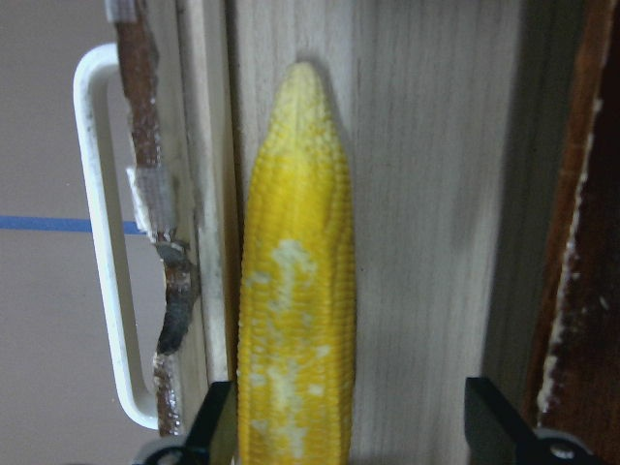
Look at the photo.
The camera is separated from point [262, 50] by 6.4 inches.
The vector from point [422, 85] to point [468, 290] has a length of 3.4 inches.
As the crow flies, point [490, 416] to point [3, 121] is 14.1 inches.
The real-world distance between point [206, 386] and point [262, 50] is approximately 5.3 inches.
